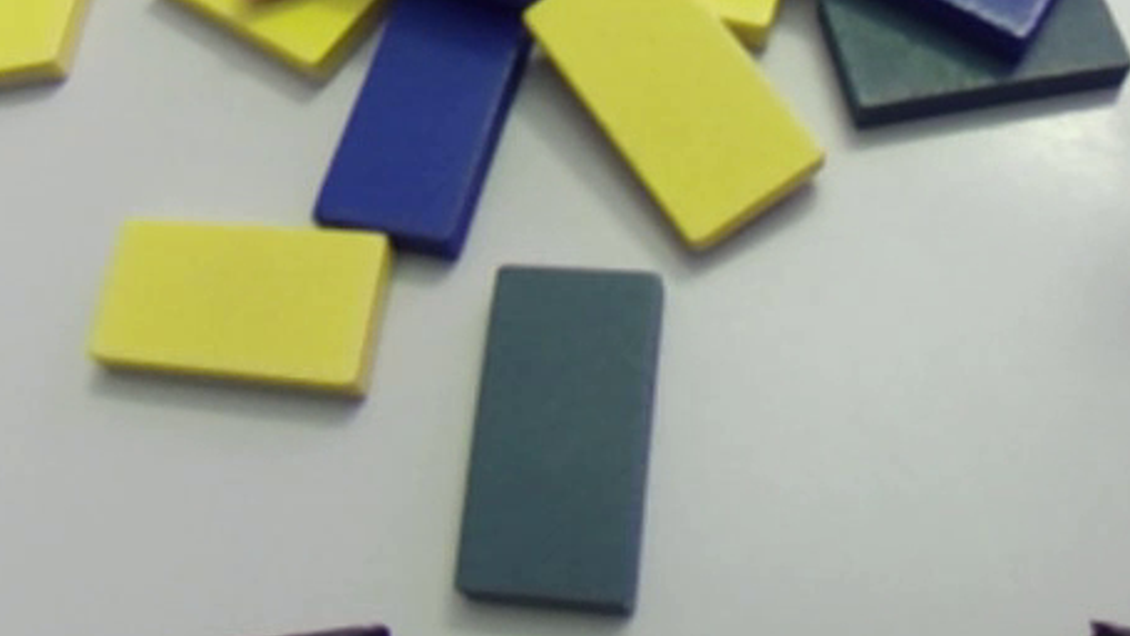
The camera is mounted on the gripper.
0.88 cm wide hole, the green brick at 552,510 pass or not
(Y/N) N
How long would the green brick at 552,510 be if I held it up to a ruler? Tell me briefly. Probably 4.2 cm.
